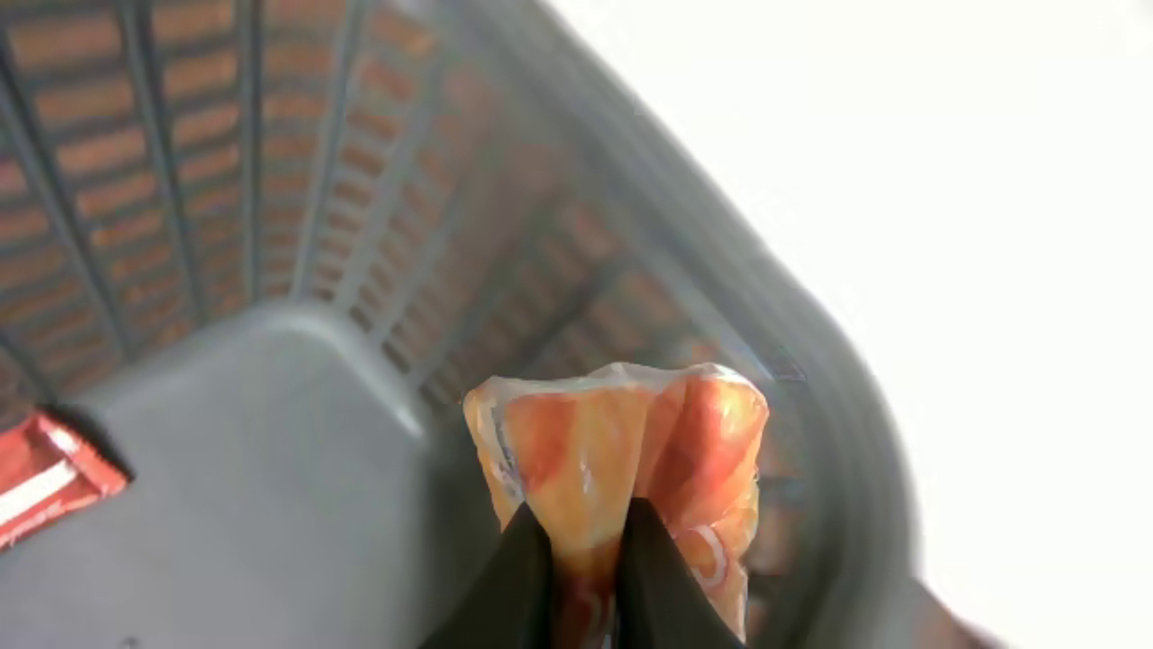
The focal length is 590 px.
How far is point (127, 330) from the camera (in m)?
0.297
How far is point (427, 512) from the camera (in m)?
0.355
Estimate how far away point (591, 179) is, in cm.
22.5
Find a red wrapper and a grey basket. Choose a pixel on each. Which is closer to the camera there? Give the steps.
Red wrapper: at (58, 476), depth ≈ 27.1 cm
Grey basket: at (354, 208), depth ≈ 31.7 cm
Comparison: 27.1 < 31.7
Closer: red wrapper
